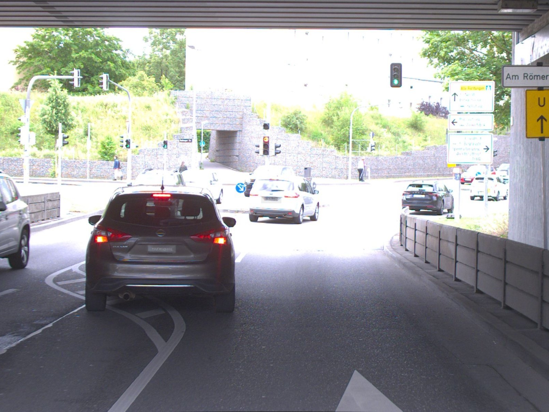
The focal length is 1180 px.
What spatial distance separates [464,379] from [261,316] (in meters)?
4.87

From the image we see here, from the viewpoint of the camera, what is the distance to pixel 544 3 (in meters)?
21.5

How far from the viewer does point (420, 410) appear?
8.25 m

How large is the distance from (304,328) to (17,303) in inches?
161

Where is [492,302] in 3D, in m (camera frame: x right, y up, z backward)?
(2.76, -1.21, -14.88)

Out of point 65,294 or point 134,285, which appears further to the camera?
point 65,294

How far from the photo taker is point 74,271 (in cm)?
1993

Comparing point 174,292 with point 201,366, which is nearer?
point 201,366

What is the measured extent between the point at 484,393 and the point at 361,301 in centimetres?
716

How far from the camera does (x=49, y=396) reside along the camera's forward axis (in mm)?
8489

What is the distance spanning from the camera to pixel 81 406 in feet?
26.7

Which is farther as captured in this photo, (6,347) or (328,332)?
(328,332)

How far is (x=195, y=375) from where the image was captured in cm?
960

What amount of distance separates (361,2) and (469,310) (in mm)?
8926

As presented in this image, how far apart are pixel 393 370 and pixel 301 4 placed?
532 inches

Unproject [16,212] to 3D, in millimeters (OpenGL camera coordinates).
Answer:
(-4119, -94, -18740)

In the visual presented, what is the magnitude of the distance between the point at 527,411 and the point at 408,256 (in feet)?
55.5

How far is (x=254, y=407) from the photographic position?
8.31 m

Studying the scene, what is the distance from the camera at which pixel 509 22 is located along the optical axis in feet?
79.6

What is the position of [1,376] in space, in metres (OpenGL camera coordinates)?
(-2.20, -1.36, -9.43)

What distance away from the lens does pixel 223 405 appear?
324 inches

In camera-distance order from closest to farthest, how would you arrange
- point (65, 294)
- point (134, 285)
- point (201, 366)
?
point (201, 366)
point (134, 285)
point (65, 294)

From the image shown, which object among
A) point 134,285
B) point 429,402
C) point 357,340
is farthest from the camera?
point 134,285
